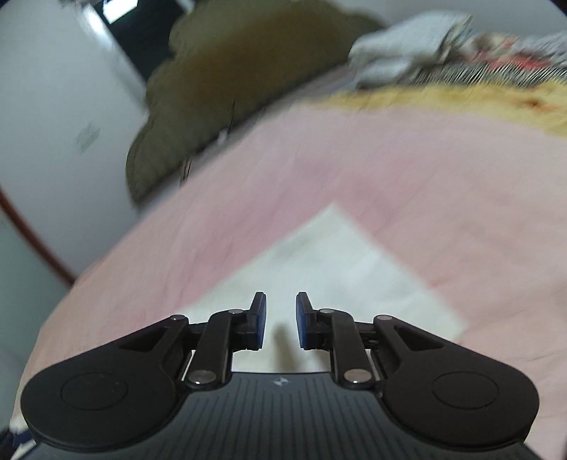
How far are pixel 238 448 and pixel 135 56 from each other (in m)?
1.744

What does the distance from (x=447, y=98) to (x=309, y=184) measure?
30.1cm

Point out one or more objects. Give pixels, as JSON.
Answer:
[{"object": "pants", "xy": [330, 269]}]

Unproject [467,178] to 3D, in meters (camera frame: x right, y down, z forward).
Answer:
(0.175, -0.056, 0.204)

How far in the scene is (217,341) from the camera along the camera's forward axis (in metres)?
0.072

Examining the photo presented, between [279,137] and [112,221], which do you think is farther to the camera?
[112,221]

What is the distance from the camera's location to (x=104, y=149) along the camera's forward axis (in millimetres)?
1210

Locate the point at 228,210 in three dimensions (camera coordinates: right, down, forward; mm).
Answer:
(-72, -35, 339)

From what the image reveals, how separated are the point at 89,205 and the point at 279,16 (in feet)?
5.274

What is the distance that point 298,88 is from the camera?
1377 mm

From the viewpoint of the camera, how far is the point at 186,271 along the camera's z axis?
270 mm

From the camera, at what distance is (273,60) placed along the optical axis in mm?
1267

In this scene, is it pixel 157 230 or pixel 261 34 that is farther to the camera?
pixel 261 34

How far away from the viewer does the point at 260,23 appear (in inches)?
45.14

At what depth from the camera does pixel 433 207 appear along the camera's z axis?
20.4cm

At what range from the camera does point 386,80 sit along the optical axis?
1.891 feet

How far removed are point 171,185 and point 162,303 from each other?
133.9 centimetres
